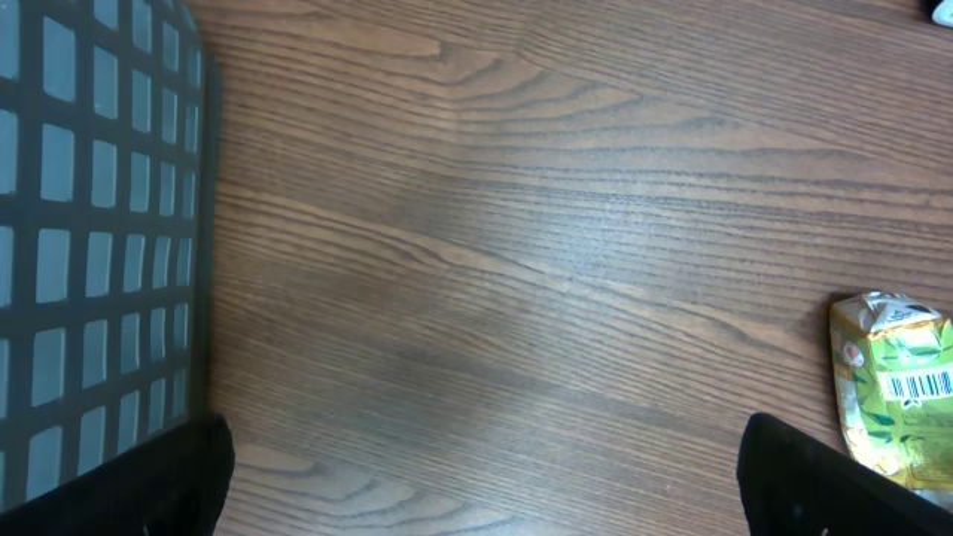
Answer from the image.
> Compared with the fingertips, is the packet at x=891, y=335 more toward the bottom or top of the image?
Top
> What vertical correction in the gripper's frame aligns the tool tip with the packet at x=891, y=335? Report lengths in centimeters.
Down by 8.1 centimeters
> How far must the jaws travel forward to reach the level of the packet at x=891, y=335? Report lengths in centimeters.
15.8 centimeters
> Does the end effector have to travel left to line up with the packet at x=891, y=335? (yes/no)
No
